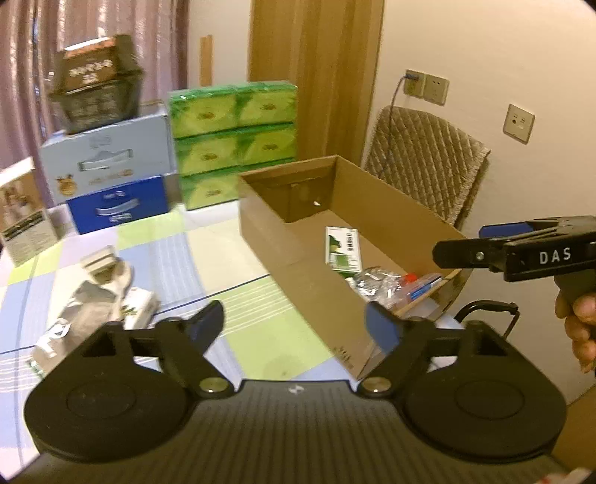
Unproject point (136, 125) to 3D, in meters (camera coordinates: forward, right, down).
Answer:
(0.414, -0.291, -0.205)

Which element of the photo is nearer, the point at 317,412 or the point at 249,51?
the point at 317,412

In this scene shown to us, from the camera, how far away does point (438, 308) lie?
0.316 metres

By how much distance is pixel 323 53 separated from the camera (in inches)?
28.17

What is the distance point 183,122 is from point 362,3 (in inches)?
29.08

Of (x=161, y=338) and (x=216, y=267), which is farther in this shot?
(x=216, y=267)

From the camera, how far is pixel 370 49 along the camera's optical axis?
0.788 metres

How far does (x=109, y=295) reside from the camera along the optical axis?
33.4 cm

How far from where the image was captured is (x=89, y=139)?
37.6 cm

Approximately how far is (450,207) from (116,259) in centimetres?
82.7

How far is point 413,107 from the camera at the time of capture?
0.794 metres

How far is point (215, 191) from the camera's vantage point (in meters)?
0.563

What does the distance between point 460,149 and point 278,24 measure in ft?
1.999

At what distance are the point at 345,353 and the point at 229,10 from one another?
944mm

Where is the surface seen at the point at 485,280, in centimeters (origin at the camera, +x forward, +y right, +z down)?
(75.7, 62.1, 14.1)

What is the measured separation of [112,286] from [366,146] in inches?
37.98

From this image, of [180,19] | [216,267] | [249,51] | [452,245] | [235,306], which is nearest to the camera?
[452,245]

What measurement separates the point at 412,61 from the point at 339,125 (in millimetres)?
353

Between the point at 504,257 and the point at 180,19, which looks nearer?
the point at 504,257

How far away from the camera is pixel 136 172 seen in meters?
0.465

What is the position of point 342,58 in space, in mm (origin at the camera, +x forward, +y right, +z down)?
(761, 147, -585)

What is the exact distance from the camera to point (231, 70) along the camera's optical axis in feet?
2.400

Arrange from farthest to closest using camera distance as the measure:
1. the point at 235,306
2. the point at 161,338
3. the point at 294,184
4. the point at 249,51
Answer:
the point at 249,51 → the point at 294,184 → the point at 235,306 → the point at 161,338
